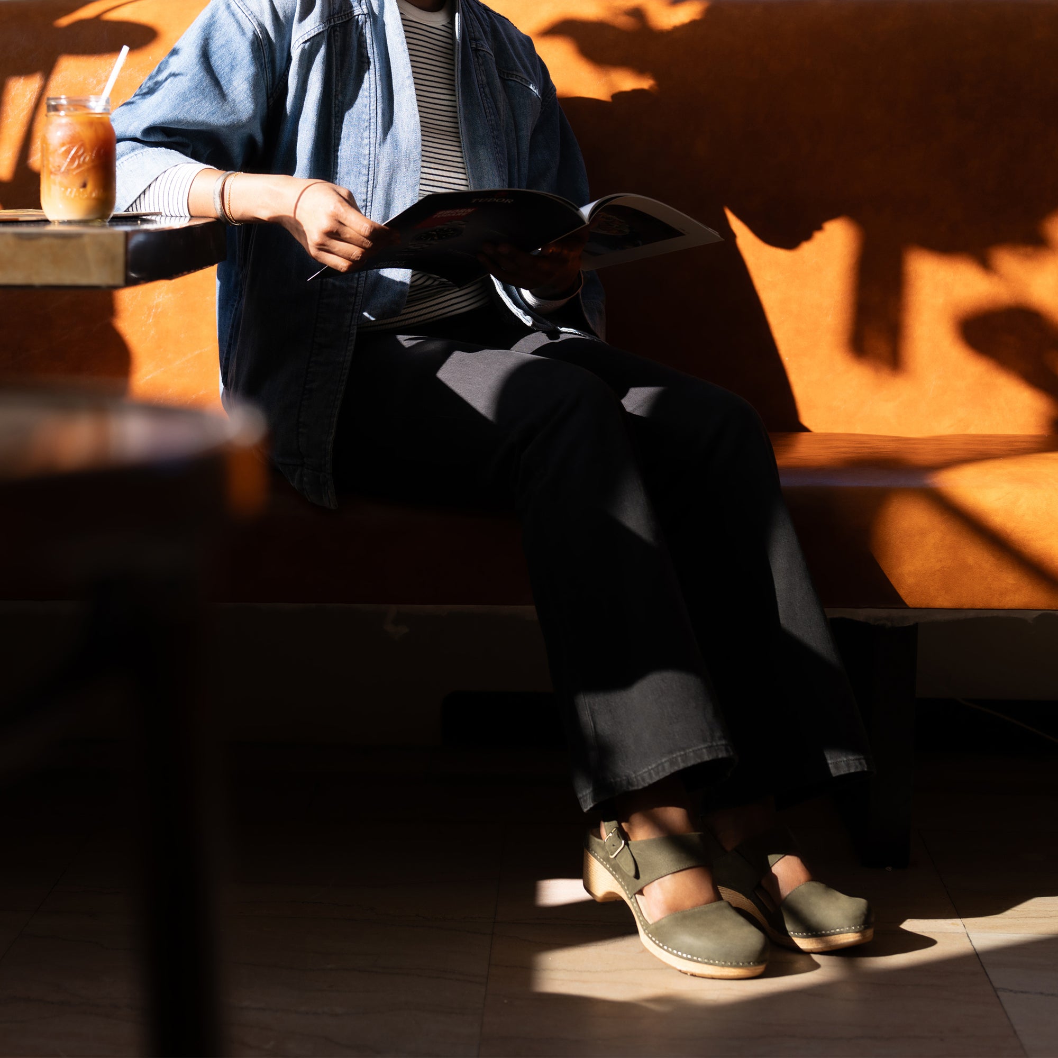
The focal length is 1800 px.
[request] What's the range from the camera to the open magazine at (530, 228) in m?
[reply] 1.98 m
[request] What's the range from the camera to the green suede clog at (677, 930) in m?
[reply] 1.87 m
[request] What's the range from the camera to the pant cuff at (653, 773) in m?
[reply] 1.81 m
[request] What's the range from the camera to the mason jar at (77, 158) in m?
[reply] 1.75 m
[request] What's the range from the camera to point (666, 65) in m?
[reply] 2.56 m
